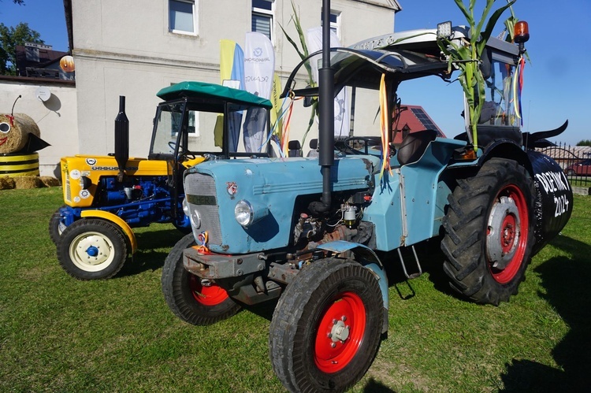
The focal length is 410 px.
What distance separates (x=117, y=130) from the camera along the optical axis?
4.43m

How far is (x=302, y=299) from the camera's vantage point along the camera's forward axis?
88.7 inches

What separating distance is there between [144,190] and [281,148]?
79.6 inches

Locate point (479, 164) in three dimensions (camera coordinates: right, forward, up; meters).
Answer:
(1.52, 3.43, 0.26)

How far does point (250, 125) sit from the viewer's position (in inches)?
232

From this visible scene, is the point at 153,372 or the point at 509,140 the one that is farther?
the point at 509,140

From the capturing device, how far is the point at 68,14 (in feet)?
40.4

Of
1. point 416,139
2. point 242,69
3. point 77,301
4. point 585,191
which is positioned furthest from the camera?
point 585,191

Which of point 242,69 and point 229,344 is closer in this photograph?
point 229,344

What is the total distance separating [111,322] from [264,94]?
18.2ft

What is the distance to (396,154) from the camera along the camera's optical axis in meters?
3.28

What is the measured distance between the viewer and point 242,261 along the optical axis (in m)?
2.51

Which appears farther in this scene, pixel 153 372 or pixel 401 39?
pixel 401 39

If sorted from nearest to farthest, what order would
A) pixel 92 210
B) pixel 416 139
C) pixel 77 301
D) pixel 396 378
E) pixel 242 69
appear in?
1. pixel 396 378
2. pixel 416 139
3. pixel 77 301
4. pixel 92 210
5. pixel 242 69

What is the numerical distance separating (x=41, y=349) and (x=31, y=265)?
90.4 inches

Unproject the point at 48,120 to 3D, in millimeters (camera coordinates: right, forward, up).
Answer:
(-6857, 11500, 2100)

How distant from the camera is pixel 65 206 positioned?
17.1ft

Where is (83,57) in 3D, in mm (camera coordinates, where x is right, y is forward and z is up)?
(-4935, 9664, 3253)

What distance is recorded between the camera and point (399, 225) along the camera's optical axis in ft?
10.1

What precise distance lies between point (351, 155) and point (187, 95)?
275 centimetres

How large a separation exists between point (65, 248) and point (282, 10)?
9753mm

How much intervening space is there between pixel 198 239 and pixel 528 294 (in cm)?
299

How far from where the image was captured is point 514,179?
362cm
